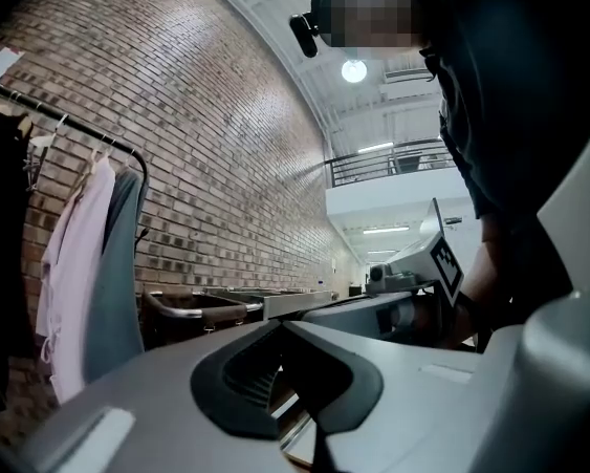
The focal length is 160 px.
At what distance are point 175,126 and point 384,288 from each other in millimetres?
1151

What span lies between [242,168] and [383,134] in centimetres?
501.2

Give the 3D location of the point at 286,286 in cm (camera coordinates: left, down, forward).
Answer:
(8.1, 51.2, 155.6)

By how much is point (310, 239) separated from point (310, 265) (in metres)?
0.374

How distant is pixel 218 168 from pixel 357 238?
14.514 ft

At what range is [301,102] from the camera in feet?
9.388

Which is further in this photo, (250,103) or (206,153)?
(250,103)

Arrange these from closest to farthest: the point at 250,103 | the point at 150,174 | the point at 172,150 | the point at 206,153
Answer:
the point at 150,174, the point at 172,150, the point at 206,153, the point at 250,103

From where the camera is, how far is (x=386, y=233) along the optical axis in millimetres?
4112

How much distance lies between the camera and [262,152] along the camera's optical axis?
1.411 m

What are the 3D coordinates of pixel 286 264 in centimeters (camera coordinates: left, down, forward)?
(8.4, 29.0, 160.1)

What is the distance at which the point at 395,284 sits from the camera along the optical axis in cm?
16.6

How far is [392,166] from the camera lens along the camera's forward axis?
2.958 metres

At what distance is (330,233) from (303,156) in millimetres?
1638

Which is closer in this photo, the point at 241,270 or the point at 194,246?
the point at 194,246

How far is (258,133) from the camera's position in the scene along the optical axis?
1.382 meters

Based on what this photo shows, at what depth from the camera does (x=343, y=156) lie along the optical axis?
3.477 meters

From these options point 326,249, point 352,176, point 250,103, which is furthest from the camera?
point 352,176

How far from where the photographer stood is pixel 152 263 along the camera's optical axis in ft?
1.770

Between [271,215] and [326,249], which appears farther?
[326,249]

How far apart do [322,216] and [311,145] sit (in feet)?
4.750

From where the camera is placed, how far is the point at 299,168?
217.6 centimetres

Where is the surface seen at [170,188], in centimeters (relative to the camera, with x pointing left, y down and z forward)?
(62.0, -25.4, 64.7)
